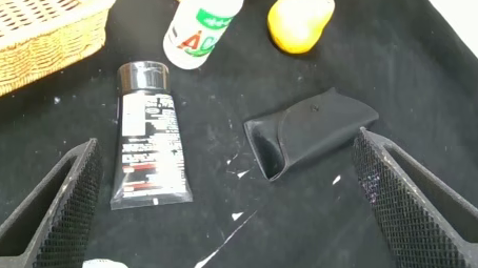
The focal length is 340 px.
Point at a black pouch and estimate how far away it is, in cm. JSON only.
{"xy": [296, 134], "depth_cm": 37.4}
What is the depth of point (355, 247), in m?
0.38
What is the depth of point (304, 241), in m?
0.35
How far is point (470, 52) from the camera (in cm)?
63.5
